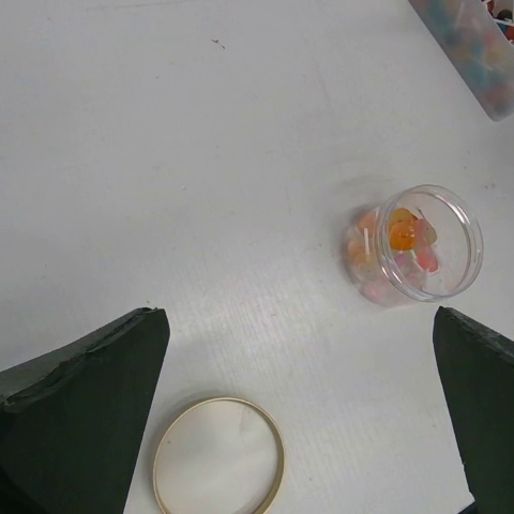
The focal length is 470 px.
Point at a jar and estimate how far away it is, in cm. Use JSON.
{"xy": [413, 238], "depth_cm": 35.7}
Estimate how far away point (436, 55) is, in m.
0.431
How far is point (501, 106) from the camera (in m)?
0.429
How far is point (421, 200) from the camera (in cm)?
34.5
